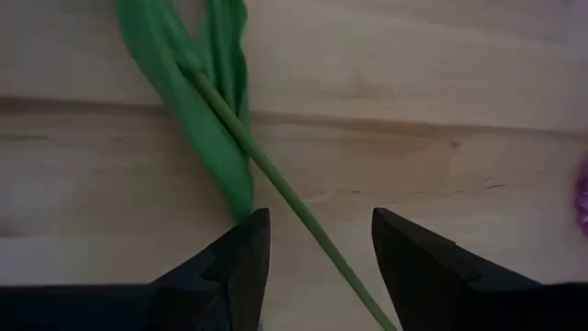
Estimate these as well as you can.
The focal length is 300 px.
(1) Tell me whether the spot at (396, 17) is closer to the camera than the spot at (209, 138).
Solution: No.
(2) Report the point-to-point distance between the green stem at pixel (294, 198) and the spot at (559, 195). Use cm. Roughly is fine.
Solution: 18 cm.
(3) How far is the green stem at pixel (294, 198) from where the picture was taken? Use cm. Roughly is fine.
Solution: 13 cm.
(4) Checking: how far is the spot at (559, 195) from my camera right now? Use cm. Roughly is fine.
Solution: 19 cm.
